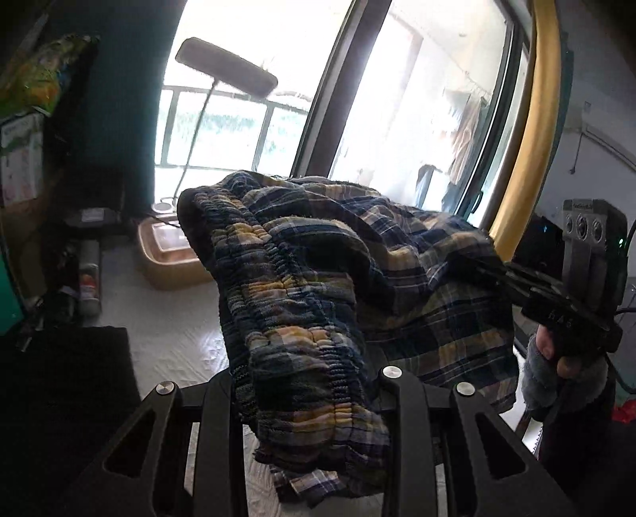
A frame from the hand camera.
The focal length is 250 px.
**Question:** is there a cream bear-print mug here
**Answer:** No.

**Question:** Which has the larger distance to the camera, pixel (275,415) or pixel (389,107)?
**Answer:** pixel (389,107)

**Question:** Determine whether the pants seen at (318,286) is located at a distance greater than 5.2 inches from the camera.
**Answer:** No.

